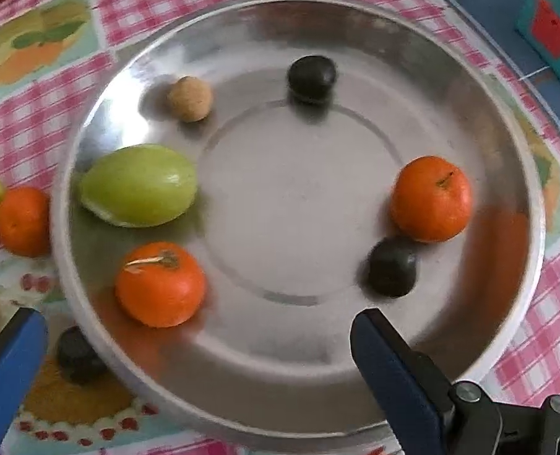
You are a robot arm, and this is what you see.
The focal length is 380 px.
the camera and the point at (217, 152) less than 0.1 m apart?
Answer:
no
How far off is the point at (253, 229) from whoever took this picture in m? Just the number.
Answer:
0.184
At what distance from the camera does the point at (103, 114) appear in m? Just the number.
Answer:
0.177
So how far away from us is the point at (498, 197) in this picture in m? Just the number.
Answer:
0.173
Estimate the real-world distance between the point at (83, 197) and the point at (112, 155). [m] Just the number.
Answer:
0.024
